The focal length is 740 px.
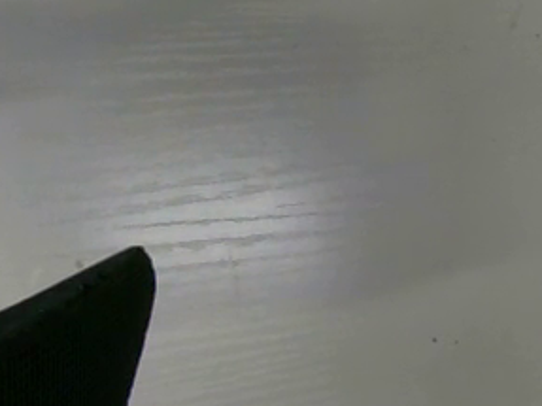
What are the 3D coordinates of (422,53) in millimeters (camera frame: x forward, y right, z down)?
(223, 46, -46)

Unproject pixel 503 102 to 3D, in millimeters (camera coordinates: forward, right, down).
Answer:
(240, 78, -34)

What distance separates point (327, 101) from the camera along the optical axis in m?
0.22

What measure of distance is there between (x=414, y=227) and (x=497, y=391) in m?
0.09

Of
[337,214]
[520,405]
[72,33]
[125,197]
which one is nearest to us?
[72,33]

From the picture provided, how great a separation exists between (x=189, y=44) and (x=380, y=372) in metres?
0.14

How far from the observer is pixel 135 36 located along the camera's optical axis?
0.19m

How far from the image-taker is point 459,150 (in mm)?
241

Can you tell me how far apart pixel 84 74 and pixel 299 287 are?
0.307ft

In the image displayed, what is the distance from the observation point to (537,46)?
0.773 ft

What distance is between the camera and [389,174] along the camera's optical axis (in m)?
0.24

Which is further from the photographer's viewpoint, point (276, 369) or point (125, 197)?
point (276, 369)

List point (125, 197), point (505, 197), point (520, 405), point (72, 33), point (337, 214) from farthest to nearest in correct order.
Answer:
point (520, 405) > point (505, 197) > point (337, 214) > point (125, 197) > point (72, 33)

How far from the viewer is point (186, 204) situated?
0.22 metres

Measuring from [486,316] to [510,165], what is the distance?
0.06 metres

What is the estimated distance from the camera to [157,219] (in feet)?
0.71

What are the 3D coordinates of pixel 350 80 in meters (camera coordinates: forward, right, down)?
(0.218, 0.024, -0.036)

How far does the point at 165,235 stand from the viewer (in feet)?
0.71

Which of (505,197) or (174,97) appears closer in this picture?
(174,97)

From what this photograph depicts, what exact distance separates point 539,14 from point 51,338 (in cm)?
18.7

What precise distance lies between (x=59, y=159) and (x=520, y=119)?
147 millimetres

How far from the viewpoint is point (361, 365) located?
261mm

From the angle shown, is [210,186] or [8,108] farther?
[210,186]
